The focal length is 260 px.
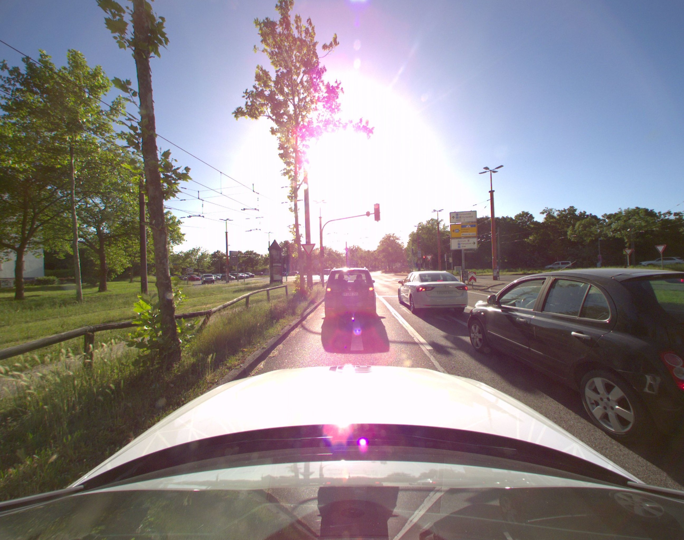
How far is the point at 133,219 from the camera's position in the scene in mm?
26647

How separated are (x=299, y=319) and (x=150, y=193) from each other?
475 cm

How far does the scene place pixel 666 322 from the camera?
215cm

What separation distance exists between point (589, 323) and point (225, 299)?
14.8 m

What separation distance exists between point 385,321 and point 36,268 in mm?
58315

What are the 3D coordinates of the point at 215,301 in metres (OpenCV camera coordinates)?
(-6.82, 1.68, 13.33)

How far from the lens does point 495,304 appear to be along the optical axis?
424cm

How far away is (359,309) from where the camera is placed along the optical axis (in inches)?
328

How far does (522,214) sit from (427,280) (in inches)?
2893

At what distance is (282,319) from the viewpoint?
23.3 feet

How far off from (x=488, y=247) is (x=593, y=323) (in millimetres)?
68779

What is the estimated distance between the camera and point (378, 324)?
702 cm

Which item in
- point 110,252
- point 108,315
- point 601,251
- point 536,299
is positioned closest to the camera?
point 536,299

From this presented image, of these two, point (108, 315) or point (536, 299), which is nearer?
point (536, 299)

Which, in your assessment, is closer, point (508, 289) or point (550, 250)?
point (508, 289)

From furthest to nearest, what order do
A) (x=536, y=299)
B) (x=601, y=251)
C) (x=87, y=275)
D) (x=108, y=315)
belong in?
(x=601, y=251), (x=87, y=275), (x=108, y=315), (x=536, y=299)

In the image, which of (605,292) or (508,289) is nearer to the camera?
(605,292)

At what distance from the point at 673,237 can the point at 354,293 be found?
7802 cm

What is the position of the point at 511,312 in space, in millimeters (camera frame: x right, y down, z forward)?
(2426, 641, 3780)

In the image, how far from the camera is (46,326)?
7129 mm

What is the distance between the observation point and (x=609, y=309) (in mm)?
2440

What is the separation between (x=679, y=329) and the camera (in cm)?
208

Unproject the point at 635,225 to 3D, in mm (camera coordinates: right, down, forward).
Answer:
(34361, -5075, 30412)
